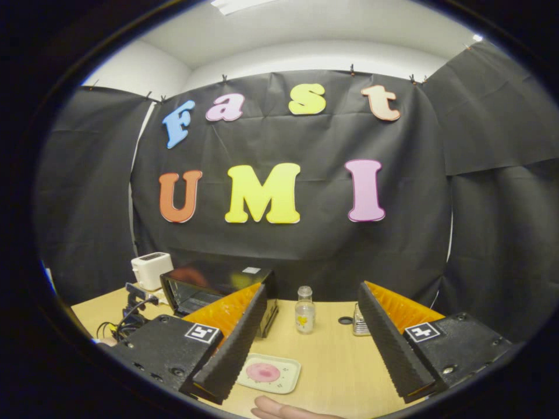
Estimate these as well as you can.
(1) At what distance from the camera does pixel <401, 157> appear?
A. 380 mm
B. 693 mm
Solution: B.
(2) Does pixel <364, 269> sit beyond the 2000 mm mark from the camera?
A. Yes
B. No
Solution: B.
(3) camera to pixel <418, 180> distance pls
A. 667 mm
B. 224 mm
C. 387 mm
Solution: A.
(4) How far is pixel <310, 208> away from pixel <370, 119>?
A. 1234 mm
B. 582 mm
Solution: B.
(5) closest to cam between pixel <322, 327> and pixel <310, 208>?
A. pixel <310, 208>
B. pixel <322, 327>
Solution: B.
